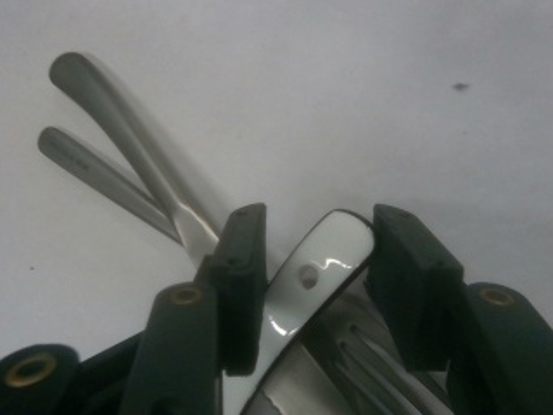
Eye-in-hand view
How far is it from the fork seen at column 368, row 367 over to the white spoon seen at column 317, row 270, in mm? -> 29 mm
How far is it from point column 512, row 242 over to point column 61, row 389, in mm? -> 108 mm
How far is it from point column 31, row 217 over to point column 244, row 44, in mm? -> 121 mm
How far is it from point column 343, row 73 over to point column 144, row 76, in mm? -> 84 mm
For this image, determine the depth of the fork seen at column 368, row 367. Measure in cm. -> 9 cm
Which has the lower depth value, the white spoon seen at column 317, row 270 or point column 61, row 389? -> point column 61, row 389
